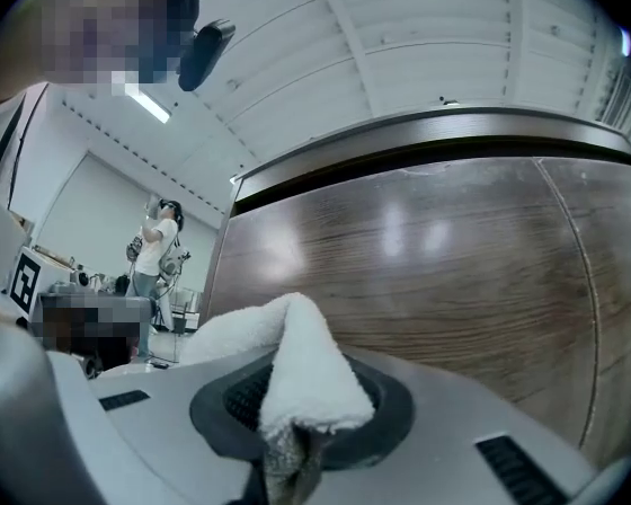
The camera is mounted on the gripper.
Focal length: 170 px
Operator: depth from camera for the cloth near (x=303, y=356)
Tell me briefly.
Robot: The cloth near (x=303, y=356) sits 0.2 ft from the camera.
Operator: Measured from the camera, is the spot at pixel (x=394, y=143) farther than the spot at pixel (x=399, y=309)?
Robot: yes
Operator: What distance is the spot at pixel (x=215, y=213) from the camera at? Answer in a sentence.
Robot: In this image, the depth of the spot at pixel (x=215, y=213) is roughly 13.2 ft.
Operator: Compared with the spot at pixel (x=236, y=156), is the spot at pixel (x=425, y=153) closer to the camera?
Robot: yes
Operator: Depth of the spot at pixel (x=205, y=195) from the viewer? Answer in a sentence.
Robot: The range from the camera to the spot at pixel (x=205, y=195) is 11.3 ft.
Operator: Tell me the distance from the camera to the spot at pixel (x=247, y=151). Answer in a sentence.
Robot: The spot at pixel (x=247, y=151) is at a depth of 8.0 ft.
